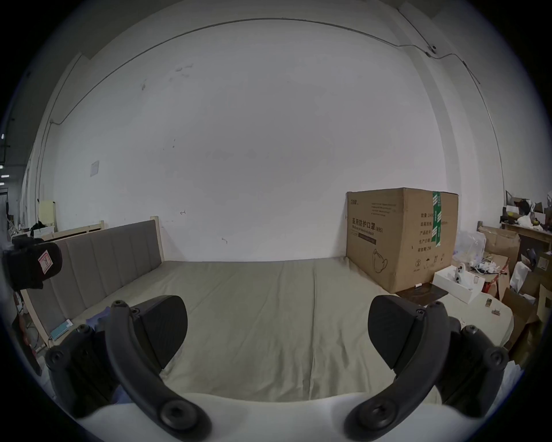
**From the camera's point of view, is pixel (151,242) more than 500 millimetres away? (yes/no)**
yes

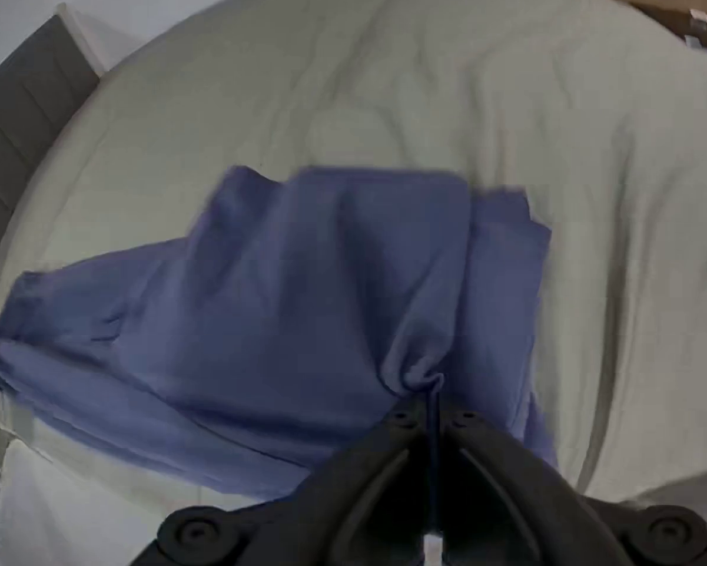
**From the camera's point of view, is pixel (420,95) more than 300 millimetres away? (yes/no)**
no

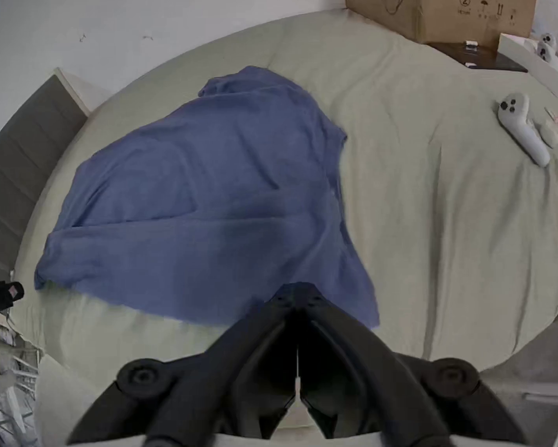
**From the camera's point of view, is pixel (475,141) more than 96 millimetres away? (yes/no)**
yes

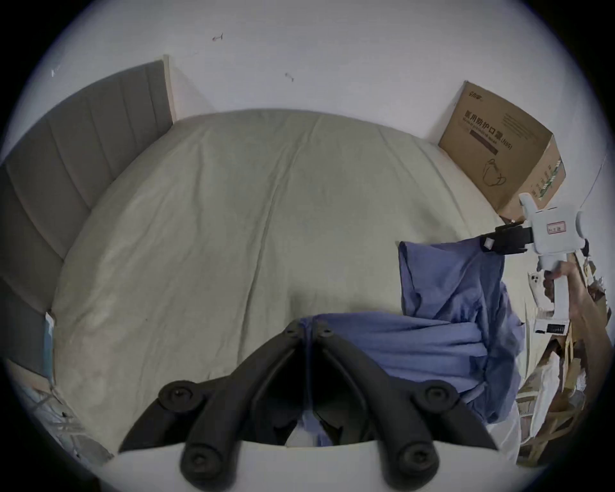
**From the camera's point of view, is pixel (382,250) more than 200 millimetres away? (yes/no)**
yes

